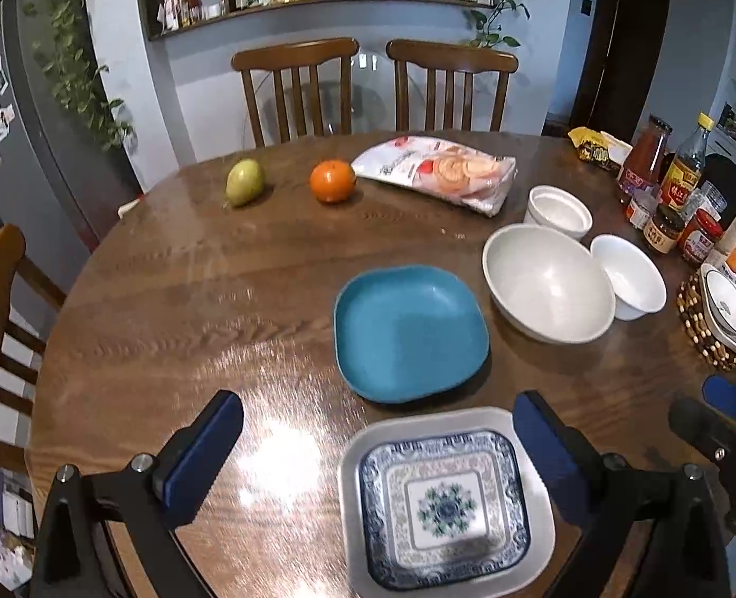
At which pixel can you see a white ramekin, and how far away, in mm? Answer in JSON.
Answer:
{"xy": [560, 212], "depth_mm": 348}

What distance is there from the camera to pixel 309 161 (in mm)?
503

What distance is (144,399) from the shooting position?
256 millimetres

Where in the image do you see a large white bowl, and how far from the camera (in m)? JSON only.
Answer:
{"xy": [547, 288], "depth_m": 0.314}

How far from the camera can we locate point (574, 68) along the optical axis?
2.188 m

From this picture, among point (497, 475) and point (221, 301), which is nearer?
point (497, 475)

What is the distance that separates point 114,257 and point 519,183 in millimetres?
655

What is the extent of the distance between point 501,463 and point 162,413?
0.302 m

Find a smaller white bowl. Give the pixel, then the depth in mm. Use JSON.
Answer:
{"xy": [629, 275], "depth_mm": 316}

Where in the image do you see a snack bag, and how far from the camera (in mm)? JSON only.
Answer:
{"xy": [436, 172], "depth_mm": 396}

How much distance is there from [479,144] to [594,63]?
10.969 feet

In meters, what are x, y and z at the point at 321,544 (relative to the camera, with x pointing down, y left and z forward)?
(0.180, 0.037, 0.187)

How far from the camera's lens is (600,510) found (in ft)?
0.156

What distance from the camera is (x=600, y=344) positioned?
281 millimetres

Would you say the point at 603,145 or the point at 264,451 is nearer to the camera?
the point at 264,451

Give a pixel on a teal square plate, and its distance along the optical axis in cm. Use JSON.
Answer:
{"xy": [410, 334], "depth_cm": 29.4}

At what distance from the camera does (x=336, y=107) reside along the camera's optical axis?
3.923ft

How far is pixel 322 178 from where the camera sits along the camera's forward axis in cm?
39.1

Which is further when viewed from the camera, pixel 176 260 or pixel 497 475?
pixel 176 260

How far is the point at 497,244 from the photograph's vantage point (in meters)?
0.296

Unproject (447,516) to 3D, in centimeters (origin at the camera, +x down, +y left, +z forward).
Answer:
(16.0, -5.7, 19.5)

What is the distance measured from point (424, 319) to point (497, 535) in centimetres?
20.4

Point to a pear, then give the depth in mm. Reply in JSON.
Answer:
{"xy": [244, 182], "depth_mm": 400}
